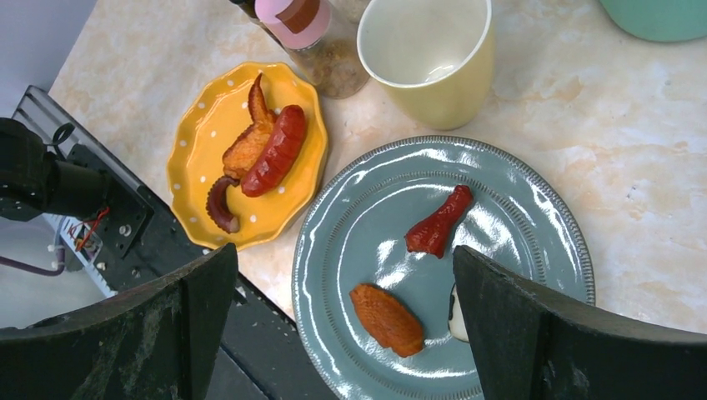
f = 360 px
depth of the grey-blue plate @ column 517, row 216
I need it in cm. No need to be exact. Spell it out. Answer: twenty-five centimetres
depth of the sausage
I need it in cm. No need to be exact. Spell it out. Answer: thirty-two centimetres
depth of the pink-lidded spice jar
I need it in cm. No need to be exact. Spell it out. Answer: twenty-five centimetres
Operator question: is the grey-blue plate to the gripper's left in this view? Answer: no
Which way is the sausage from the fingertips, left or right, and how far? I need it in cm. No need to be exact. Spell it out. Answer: left: seven centimetres
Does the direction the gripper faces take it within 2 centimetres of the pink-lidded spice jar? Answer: no
